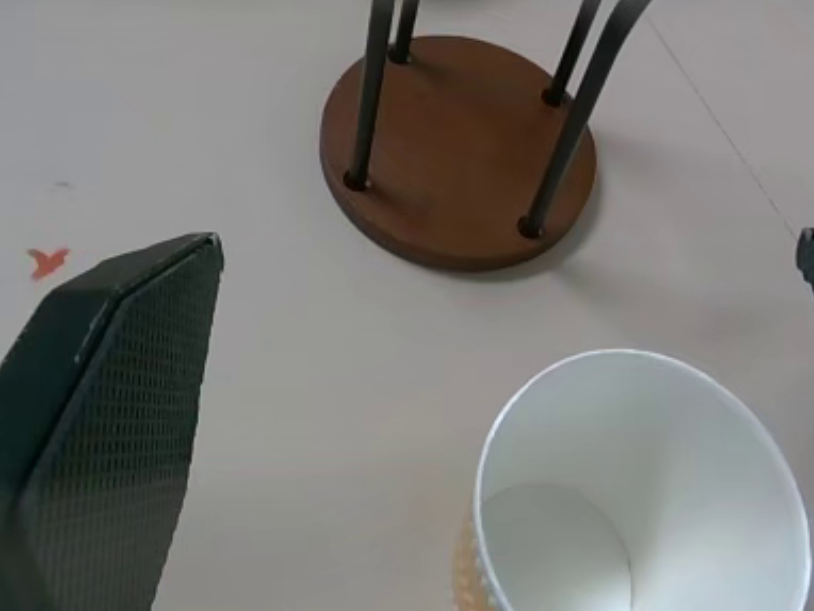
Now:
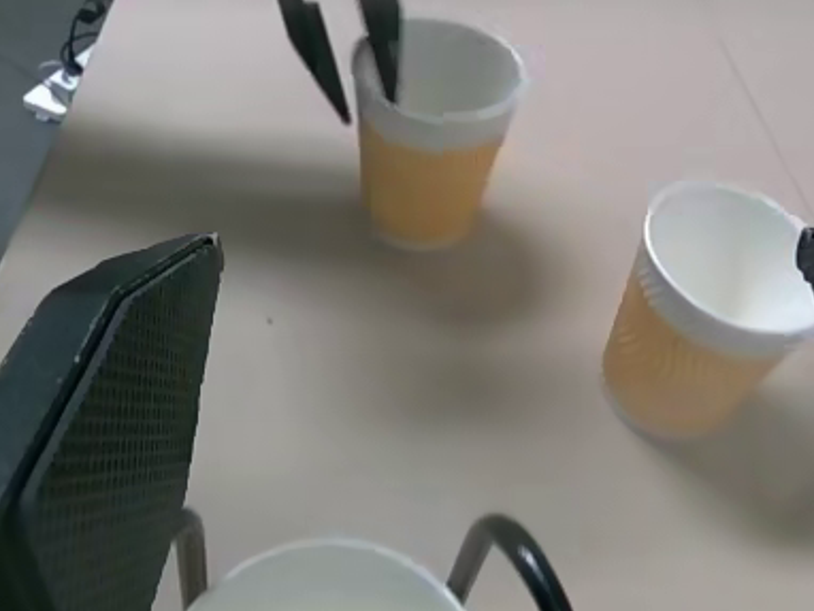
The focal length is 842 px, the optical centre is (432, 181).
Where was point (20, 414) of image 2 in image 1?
on the gripper
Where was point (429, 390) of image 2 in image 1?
out of view
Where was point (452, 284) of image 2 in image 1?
out of view
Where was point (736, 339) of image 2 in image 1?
out of view
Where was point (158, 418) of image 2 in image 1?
on the gripper
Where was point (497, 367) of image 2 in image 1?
out of view
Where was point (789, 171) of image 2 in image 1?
out of view
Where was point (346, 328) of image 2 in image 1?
out of view
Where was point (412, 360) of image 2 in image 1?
out of view
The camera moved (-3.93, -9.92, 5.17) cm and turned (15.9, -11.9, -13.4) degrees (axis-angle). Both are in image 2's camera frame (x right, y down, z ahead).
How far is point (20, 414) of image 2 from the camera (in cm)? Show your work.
Same point in image 1: it moves with the camera, so can't triangulate
Depth ≈ 6.3 cm
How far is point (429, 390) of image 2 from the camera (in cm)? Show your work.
Same point in image 1: out of view, so can't triangulate
Depth ≈ 33.2 cm
